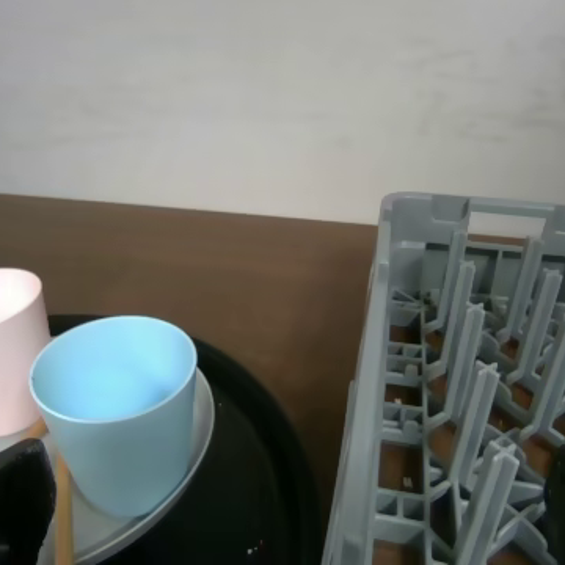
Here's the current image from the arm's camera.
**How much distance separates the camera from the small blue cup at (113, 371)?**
about 278 millimetres

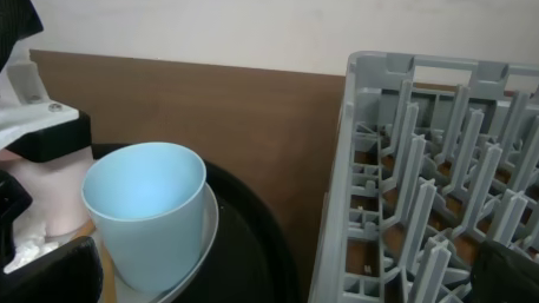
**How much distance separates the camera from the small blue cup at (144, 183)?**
about 277 millimetres

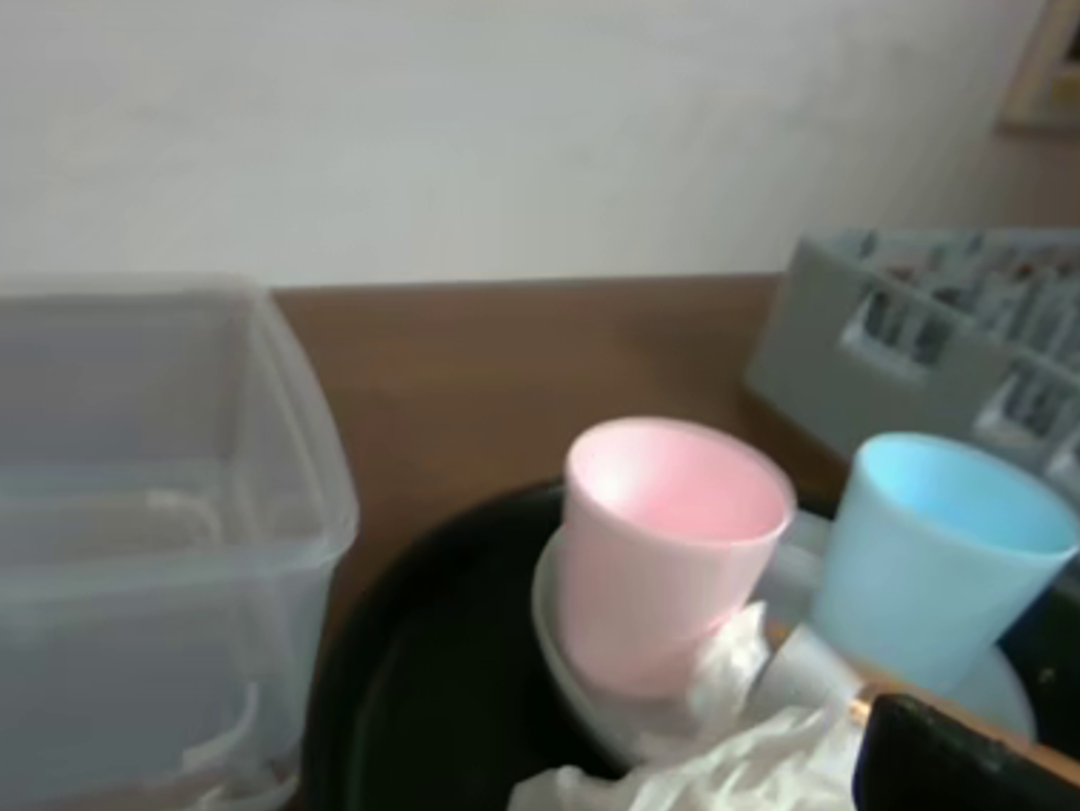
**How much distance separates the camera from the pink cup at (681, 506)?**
about 356 millimetres

